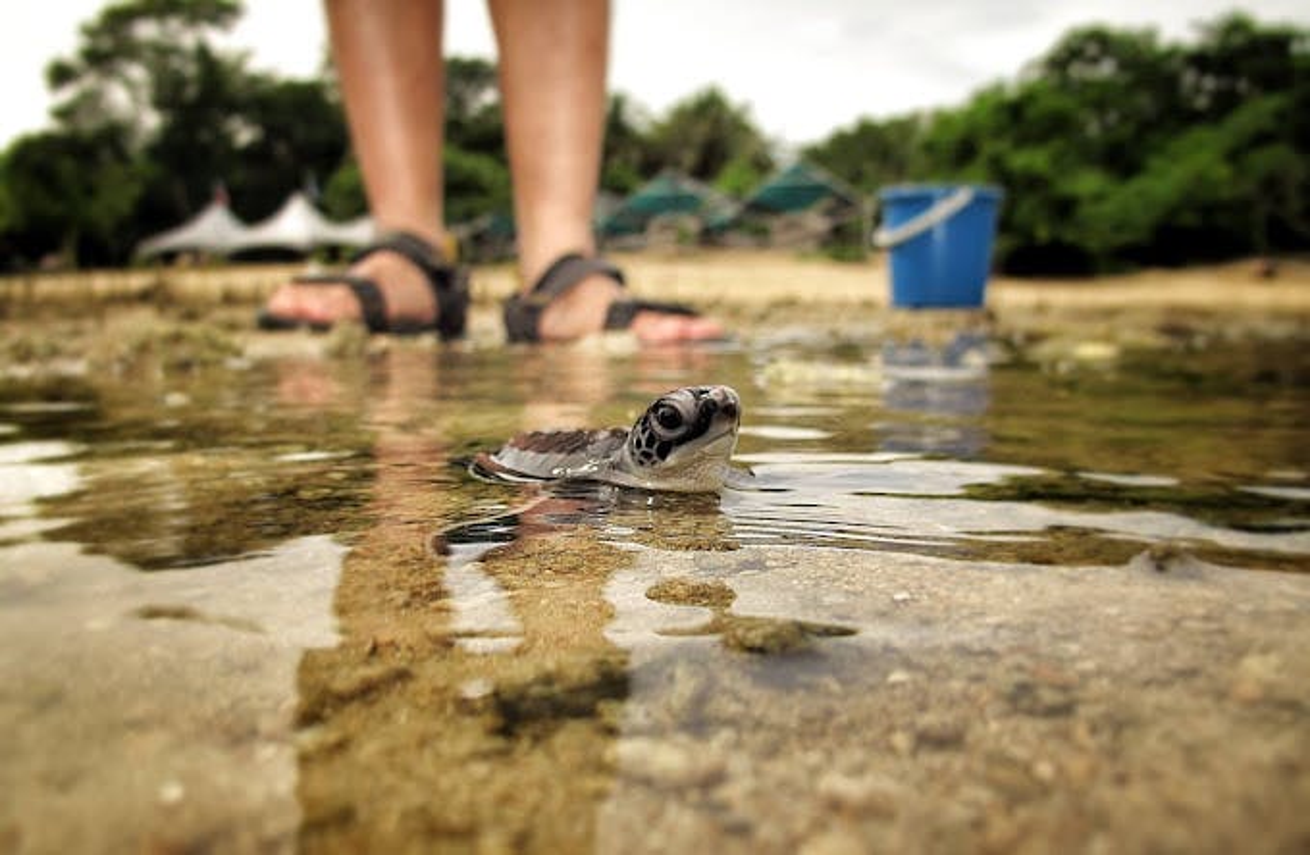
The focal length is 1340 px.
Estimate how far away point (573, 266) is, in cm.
135.6
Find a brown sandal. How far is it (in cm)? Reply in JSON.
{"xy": [376, 303], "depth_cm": 139.4}
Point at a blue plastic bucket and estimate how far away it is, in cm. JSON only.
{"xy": [939, 243], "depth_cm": 239.2}
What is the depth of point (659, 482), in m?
0.754
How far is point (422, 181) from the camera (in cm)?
142.3
